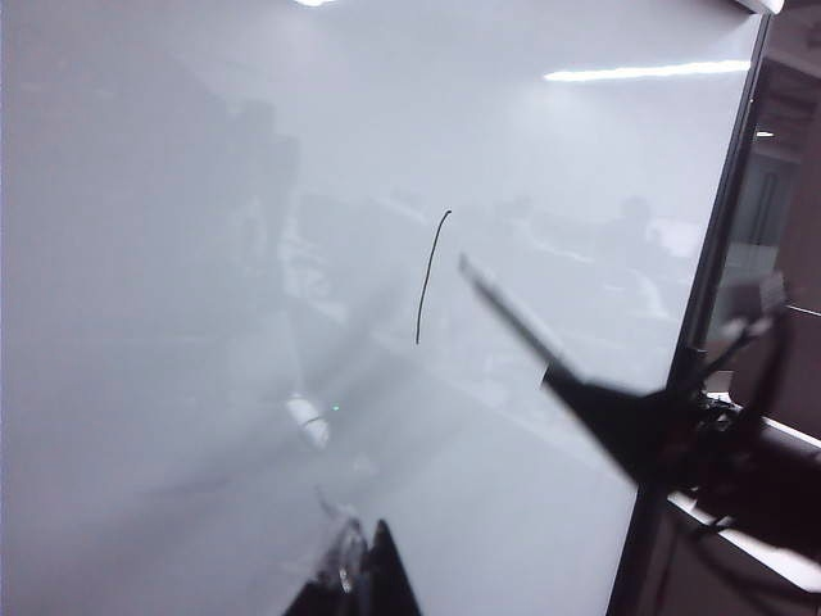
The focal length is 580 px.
Query: Along the approach direction, how far must the gripper still advance to reach the whiteboard seen at [193, 256]?
Result: 23.7 cm
Query: Which way, and how far, should the hand shift sideways to be centered on the thin black stroke seen at [431, 277]?
Result: right 1.4 cm
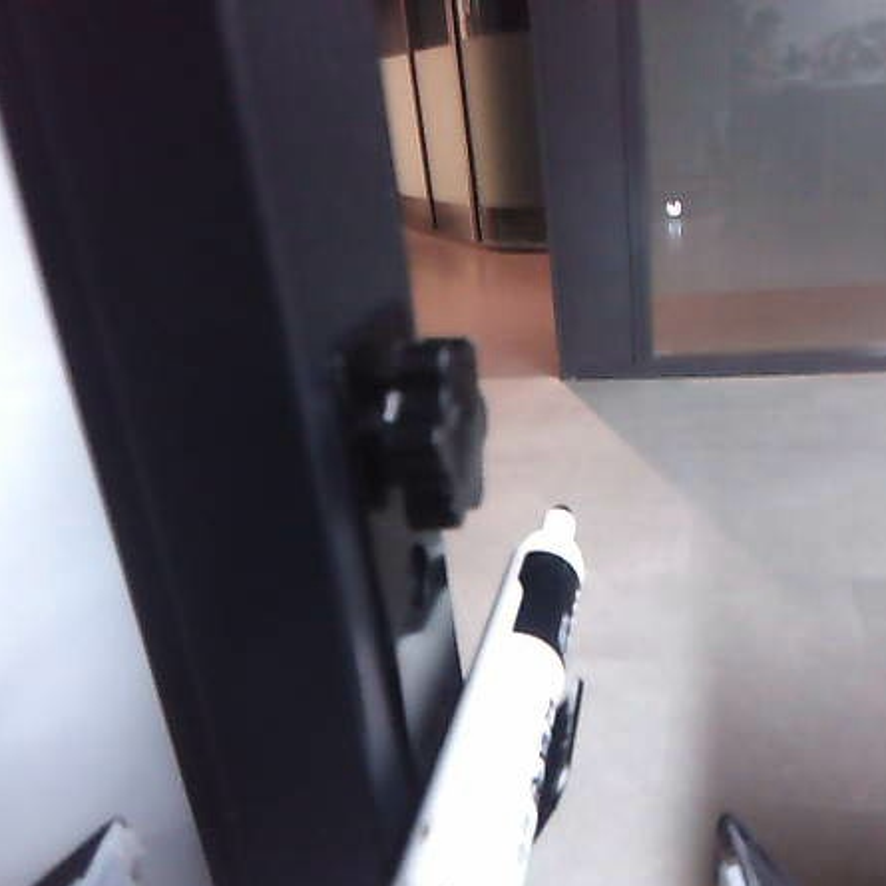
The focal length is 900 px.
Query: Along the approach direction, how far must the gripper still advance to reach the black clamp knob?
Result: 3.6 cm
Query: Which way, and how far, should the hand shift sideways to be centered on the marker pen?
Result: right 0.7 cm
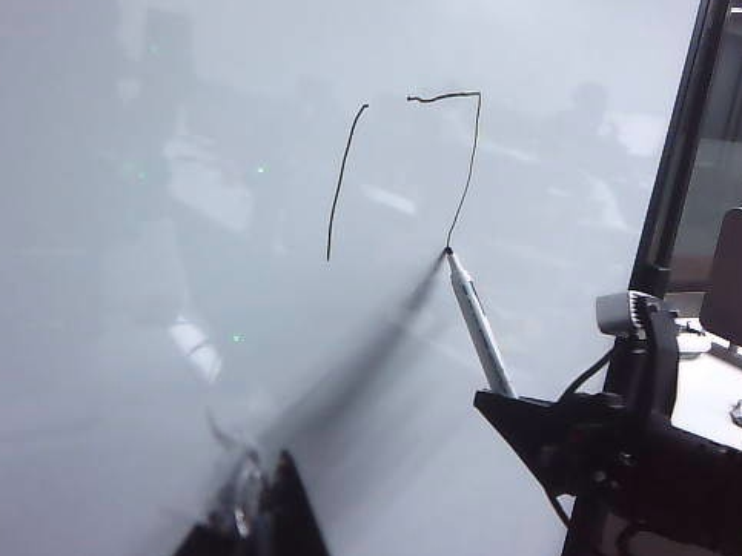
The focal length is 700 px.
Query: Along the approach direction, how far must the gripper still advance to reach the whiteboard seen at [11, 137]?
Result: 22.9 cm
Query: Which way, and how far, should the hand shift sideways to be centered on the whiteboard seen at [11, 137]?
Result: left 14.1 cm
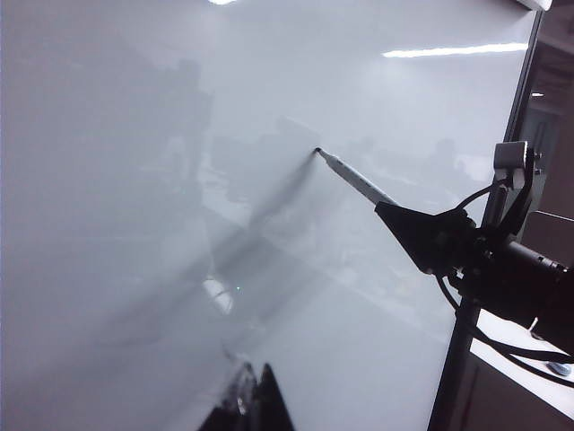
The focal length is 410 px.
Query: Along the approach direction, how far must the gripper still advance to reach the whiteboard seen at [135, 180]?
Result: 23.6 cm
Query: Which way, and how far, should the hand shift sideways to be centered on the whiteboard seen at [135, 180]?
Result: left 12.1 cm
